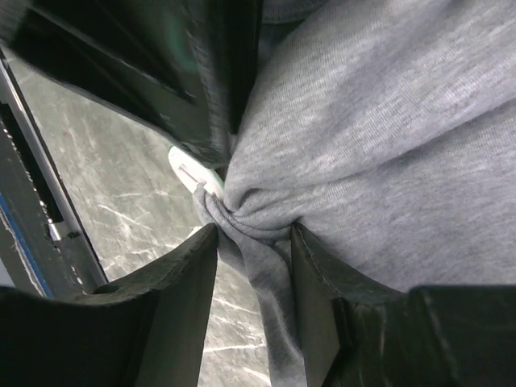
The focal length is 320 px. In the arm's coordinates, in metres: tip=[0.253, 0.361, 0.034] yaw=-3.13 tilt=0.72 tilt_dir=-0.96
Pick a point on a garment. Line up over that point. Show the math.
Garment: at (376, 140)
Spot straight below the gripper: (252, 231)
Offset right in the image ≈ 0.053 m
Offset up in the image ≈ 0.045 m
Image right, in the arm's axes = (cos(yaw), sin(yaw)) = (cos(-3.13), sin(-3.13)) = (-1.000, -0.012)
Image up, in the arm's axes = (-sin(yaw), cos(yaw)) = (0.012, -1.000)
Move = offset right × image right + offset up × image up = 0.053 × (-1.000, -0.012) + 0.045 × (0.012, -1.000) = (-0.052, -0.046) m
Goal = tip + move = (0.253, 0.361) + (-0.052, -0.046) = (0.201, 0.315) m
Length of the move = √((-0.052)² + (-0.046)²) = 0.069 m
Lined up already (within 0.02 m)? 0.069 ≥ 0.02, so no
